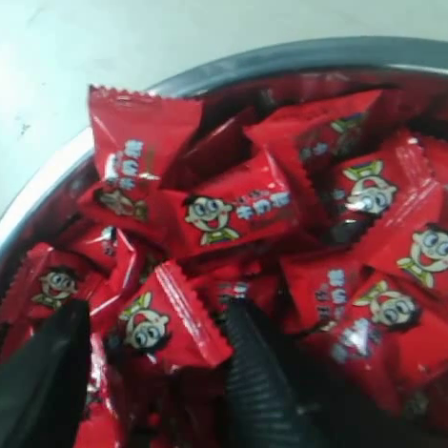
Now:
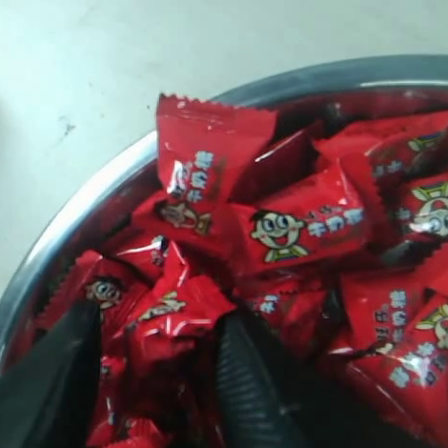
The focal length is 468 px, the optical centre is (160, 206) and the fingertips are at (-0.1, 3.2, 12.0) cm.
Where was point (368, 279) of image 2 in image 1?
[306, 260]
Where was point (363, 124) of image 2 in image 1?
[289, 108]
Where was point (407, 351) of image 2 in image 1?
[344, 327]
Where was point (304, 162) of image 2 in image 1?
[243, 148]
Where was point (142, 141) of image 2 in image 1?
[83, 134]
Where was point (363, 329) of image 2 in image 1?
[306, 308]
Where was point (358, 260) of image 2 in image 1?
[297, 241]
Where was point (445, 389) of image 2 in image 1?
[381, 362]
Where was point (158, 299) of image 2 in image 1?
[115, 288]
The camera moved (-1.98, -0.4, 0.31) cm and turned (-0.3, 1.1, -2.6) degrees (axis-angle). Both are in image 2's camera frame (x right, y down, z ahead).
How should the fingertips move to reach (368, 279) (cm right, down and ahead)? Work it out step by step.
Match in image 1: (306, 260)
Lens distortion: small
Without the rotation = (306, 260) rotated by (0.3, -1.1, 2.6) degrees = (294, 264)
Disparity in x = 294 − 368 = -74 px
Pixels from centre = 294 − 160 = 134 px
Depth = (focal length × move right − pixels from centre × move ahead) ÷ disparity = (468 × (-1.98) − 134 × 0.31) ÷ (-74) = (-926.64 − 41.54) ÷ (-74) = -968.18 ÷ (-74) = 13.1 cm
Right of the camera = (x − centre x) × depth ÷ focal length = (368 − 160) × 13.1 ÷ 468 = 5.8 cm
Down from the camera = (y − centre y) × depth ÷ focal length = (279 − 206) × 13.1 ÷ 468 = 2.0 cm
From the fingertips = (right, down, depth) − fingertips = (5.8, 2.0, 13.1) − (-0.1, 3.2, 12.0) = (5.9, -1.2, 1.1) cm
Between the fingers? no
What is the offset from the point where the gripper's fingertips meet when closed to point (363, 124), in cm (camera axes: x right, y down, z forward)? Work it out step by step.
Match in image 1: (289, 108)
Lens distortion: small
Without the rotation = (289, 108) rotated by (0.3, -1.1, 2.6) degrees = (284, 112)
Disparity in x = 284 − 363 = -79 px
Pixels from centre = 284 − 160 = 124 px
Depth = (focal length × move right − pixels from centre × move ahead) ÷ disparity = (468 × (-1.98) − 124 × 0.31) ÷ (-79) = (-926.64 − 38.44) ÷ (-79) = -965.08 ÷ (-79) = 12.2 cm
Right of the camera = (x − centre x) × depth ÷ focal length = (363 − 160) × 12.2 ÷ 468 = 5.3 cm
Down from the camera = (y − centre y) × depth ÷ focal length = (124 − 206) × 12.2 ÷ 468 = -2.1 cm
From the fingertips = (right, down, depth) − fingertips = (5.3, -2.1, 12.2) − (-0.1, 3.2, 12.0) = (5.4, -5.3, 0.2) cm
Between the fingers? no
